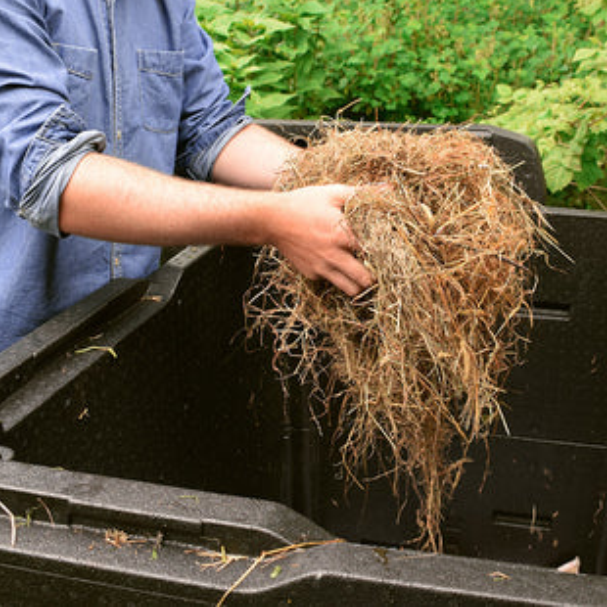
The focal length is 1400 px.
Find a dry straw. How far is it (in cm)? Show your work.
Location: (416, 304)
Edge pixels: (420, 136), (420, 543)
Apparent span = 543 - 136 = 407 px
True span: about 47.3 cm
Distance = focal length * true span / apparent span = 1400 * 47.3 / 407 = 162.7 cm
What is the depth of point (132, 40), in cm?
182.1
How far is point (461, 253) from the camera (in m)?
1.57
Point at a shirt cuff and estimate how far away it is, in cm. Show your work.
Location: (55, 181)
Edge pixels: (30, 222), (89, 130)
Apparent span = sqrt((89 - 30)^2 + (222 - 130)^2) = 109 px
True span: about 11.8 cm
Distance = focal length * true span / apparent span = 1400 * 11.8 / 109 = 151.6 cm
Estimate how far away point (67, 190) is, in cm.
151.7
